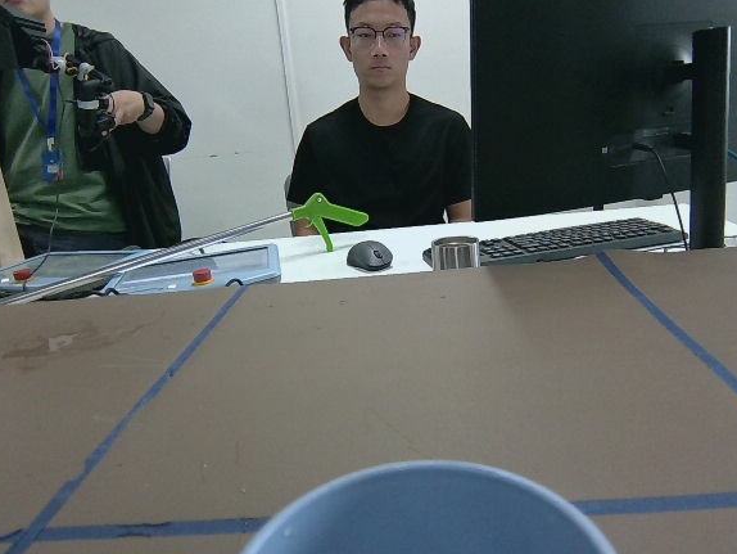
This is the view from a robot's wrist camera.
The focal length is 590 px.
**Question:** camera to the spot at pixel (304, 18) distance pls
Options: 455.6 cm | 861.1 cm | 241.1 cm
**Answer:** 241.1 cm

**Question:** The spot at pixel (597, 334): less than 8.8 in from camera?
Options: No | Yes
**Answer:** No

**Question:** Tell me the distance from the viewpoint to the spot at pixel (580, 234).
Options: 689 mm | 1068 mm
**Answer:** 1068 mm

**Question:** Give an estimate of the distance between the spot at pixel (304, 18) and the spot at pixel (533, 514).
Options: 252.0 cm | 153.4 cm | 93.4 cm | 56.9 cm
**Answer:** 252.0 cm

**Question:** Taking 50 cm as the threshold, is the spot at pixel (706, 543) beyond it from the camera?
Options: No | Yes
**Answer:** No

